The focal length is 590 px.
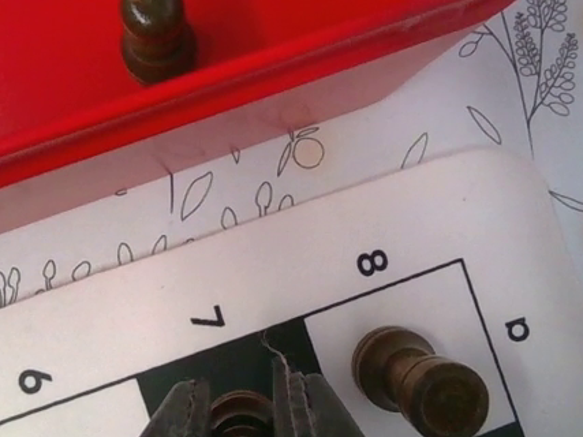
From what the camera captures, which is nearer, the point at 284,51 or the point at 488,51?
the point at 284,51

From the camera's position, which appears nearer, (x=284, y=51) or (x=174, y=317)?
(x=284, y=51)

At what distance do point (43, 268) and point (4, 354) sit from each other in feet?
0.062

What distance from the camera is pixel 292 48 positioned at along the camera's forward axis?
0.224 feet

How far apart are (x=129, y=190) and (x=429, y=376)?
0.226 ft

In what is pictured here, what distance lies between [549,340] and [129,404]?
9.1 cm

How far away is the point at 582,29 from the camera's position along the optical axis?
138 millimetres

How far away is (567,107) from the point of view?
13.7 centimetres

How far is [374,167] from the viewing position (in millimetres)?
130

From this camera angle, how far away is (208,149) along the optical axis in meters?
0.104

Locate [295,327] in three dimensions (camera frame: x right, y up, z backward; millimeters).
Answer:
(1, -23, -125)

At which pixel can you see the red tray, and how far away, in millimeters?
[316, 77], 76 millimeters

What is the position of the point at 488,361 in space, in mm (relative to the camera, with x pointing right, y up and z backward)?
(42, -31, -131)

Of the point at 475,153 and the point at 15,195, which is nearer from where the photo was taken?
the point at 15,195

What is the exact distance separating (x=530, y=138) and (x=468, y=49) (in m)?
0.024

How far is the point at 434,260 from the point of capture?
130 millimetres

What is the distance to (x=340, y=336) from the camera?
12.6 centimetres

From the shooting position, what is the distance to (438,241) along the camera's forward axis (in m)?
0.130
